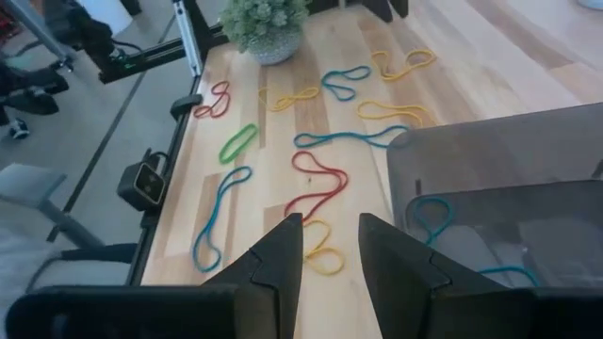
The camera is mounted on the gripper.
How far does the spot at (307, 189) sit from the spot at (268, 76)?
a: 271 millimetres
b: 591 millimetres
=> a: 271 millimetres
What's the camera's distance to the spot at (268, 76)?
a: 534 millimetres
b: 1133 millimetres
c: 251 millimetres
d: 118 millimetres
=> a: 534 millimetres
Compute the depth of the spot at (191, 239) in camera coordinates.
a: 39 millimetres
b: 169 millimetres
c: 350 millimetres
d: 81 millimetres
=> c: 350 millimetres
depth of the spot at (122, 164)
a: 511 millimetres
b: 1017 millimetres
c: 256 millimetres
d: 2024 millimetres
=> d: 2024 millimetres
